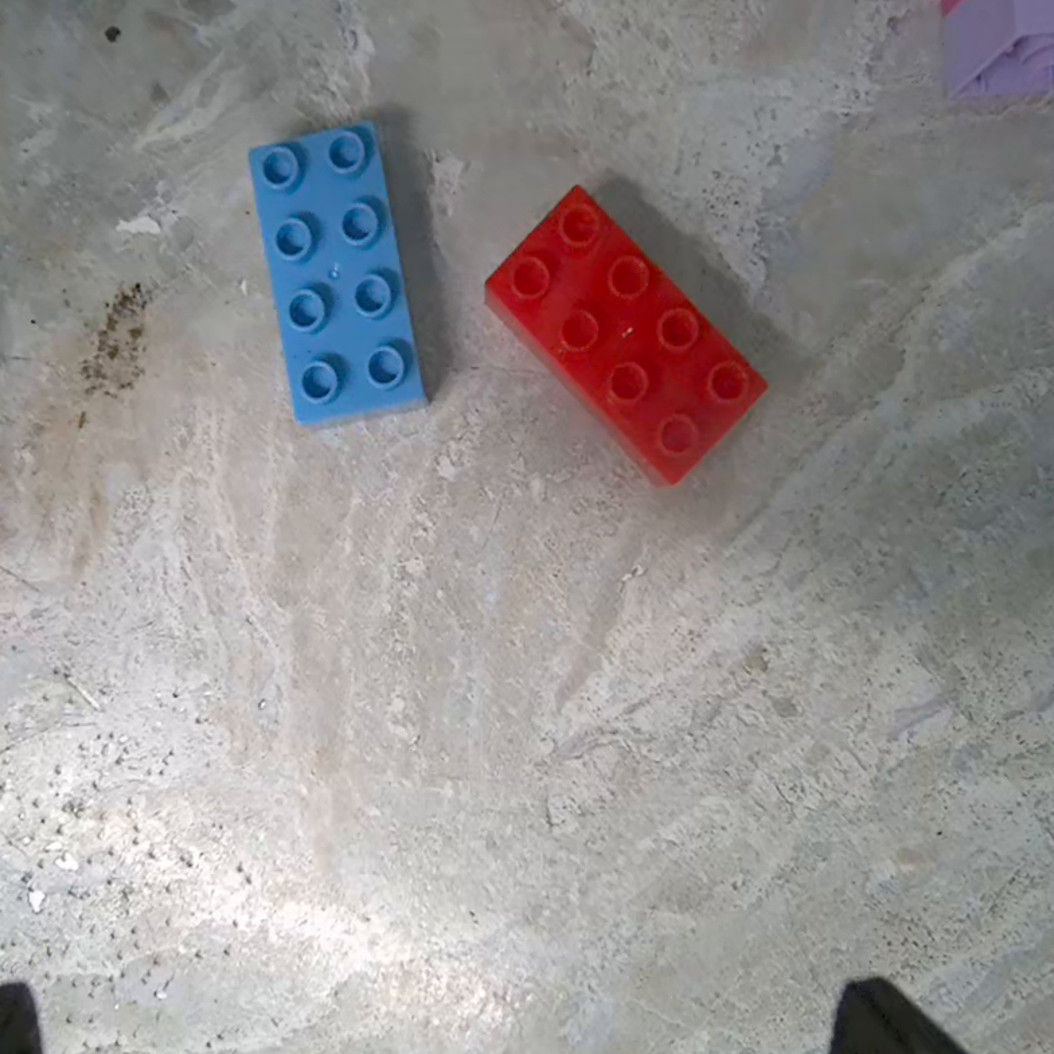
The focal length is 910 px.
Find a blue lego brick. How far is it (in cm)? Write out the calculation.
Pixel: (321, 183)
Edge pixels: (310, 135), (361, 414)
Size in pixels = √((361 − 310)² + (414 − 135)²) = 284 px
True size ≈ 6.3 cm
Distance = focal length × true size / size in pixels = 910 × 6.3 / 284 = 20.2 cm
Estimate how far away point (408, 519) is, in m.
0.23
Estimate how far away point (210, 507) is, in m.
0.24
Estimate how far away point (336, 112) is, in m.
0.24
